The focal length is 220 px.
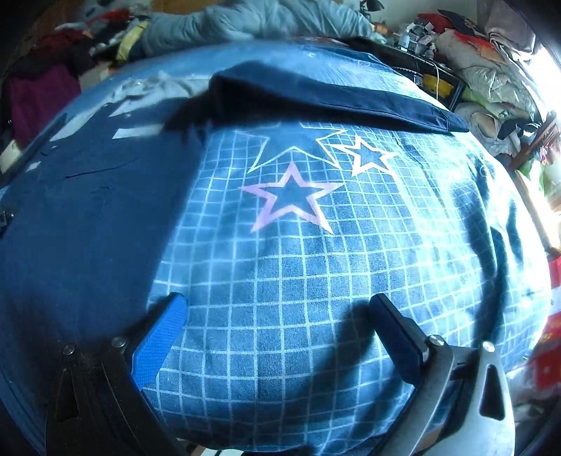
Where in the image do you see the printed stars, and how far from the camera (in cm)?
(291,196), 16.2 cm

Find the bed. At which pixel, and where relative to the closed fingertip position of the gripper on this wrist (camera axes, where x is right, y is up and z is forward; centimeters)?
(351, 267), offset (4.4, 1.6, 0.2)

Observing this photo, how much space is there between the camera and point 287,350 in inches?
4.06

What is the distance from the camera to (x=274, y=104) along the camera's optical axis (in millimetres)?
235

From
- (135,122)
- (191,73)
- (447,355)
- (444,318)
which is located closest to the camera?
(447,355)

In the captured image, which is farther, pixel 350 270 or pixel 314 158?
pixel 314 158

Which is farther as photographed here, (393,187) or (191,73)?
(191,73)

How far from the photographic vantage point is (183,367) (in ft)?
0.31

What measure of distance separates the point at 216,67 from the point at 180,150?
0.40 meters

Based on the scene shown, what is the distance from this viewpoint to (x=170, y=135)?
0.21 m

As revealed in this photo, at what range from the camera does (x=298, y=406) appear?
0.09 meters

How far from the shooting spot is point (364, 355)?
10.1 cm

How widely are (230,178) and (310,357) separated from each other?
0.475 ft

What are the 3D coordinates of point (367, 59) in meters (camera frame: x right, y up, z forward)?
(0.347, 0.688, 0.588)

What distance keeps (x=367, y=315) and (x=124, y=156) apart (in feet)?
0.89

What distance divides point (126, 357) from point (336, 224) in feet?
0.47

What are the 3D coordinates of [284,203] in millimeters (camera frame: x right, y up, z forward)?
(4, 23, 157)

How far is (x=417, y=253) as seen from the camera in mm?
137

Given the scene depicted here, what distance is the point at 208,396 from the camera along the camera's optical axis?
0.282 feet
